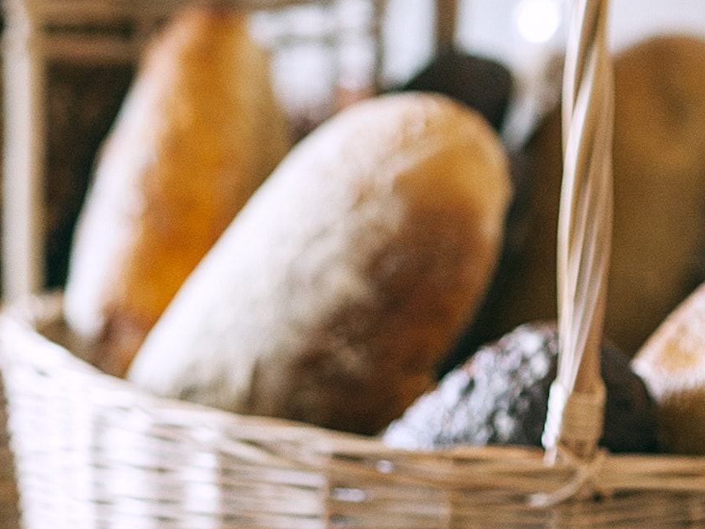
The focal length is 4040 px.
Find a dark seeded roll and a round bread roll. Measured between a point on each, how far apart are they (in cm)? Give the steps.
Dark seeded roll: at (522, 399), depth ≈ 163.9 cm
Round bread roll: at (344, 273), depth ≈ 170.3 cm
Difference in the image plane ≈ 8.3 cm
Depth difference = 170.3 − 163.9 = 6.4 cm
Straight-line distance = √(difference in the image plane² + depth difference²) = √(8.3² + 6.4²) = 10.5 cm
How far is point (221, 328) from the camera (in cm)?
172.3
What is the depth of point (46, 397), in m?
1.757
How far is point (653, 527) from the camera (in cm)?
163.3
